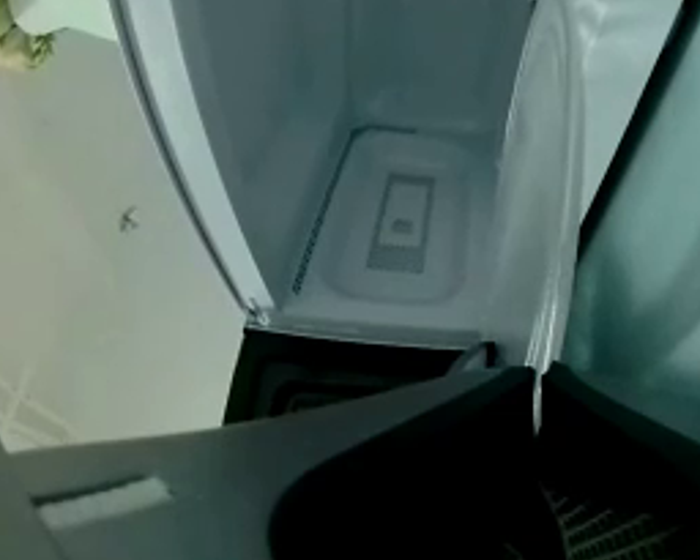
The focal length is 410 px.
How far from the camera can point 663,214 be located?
137mm

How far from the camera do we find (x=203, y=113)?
0.209 m

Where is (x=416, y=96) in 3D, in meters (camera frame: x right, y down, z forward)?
(0.066, -0.208, 0.451)

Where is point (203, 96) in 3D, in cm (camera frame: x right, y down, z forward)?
(-7.7, -8.4, 20.4)

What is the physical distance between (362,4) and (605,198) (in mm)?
320

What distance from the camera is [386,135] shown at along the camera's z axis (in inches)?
19.04

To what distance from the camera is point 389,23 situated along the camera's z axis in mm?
386

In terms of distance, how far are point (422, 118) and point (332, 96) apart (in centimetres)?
12.3

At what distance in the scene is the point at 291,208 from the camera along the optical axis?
14.15 inches

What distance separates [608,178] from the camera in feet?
0.647

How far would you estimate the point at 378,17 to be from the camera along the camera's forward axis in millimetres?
382

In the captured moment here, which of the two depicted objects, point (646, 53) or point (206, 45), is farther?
point (206, 45)

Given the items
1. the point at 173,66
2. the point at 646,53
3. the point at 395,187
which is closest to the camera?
the point at 646,53

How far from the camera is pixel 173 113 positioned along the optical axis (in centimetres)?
20.9

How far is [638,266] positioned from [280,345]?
0.282 metres

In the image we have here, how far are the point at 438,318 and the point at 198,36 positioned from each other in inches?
10.31

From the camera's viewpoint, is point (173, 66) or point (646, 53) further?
point (173, 66)
